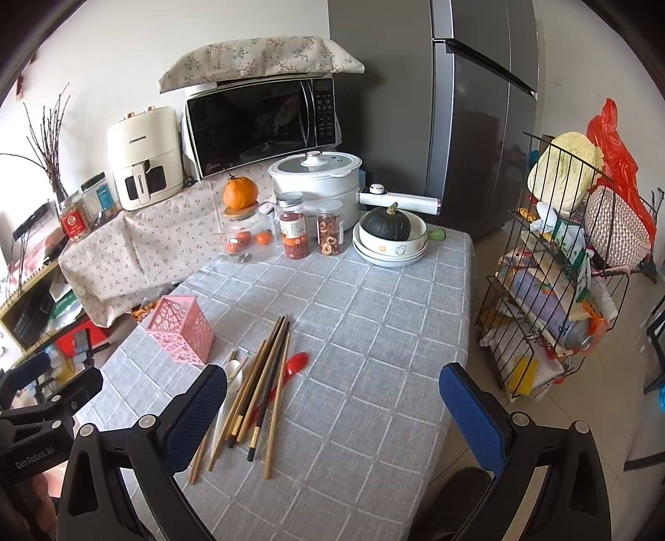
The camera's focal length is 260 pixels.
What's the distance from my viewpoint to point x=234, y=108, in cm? 52.3
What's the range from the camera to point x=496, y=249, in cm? 104.1
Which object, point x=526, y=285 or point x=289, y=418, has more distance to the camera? point x=526, y=285
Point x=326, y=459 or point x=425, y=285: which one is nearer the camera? point x=326, y=459
